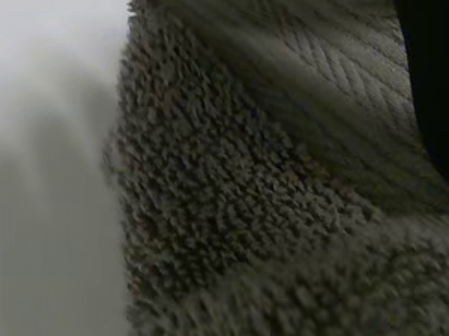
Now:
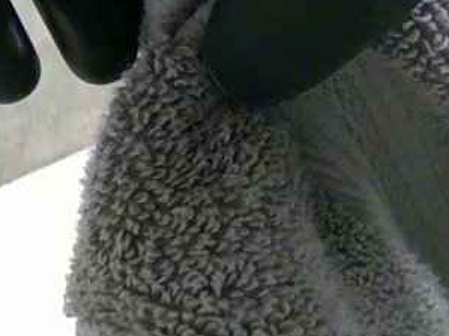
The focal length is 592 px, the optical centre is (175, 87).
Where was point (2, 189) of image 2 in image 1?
out of view
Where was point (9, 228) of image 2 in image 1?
out of view
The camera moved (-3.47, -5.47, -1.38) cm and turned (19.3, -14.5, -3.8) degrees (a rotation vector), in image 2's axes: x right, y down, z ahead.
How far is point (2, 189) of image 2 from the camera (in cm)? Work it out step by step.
Match in image 1: out of view, so can't triangulate
Depth by eye: about 63.3 cm
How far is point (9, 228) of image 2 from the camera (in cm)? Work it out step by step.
Match in image 1: out of view, so can't triangulate
Depth by eye: about 55.8 cm
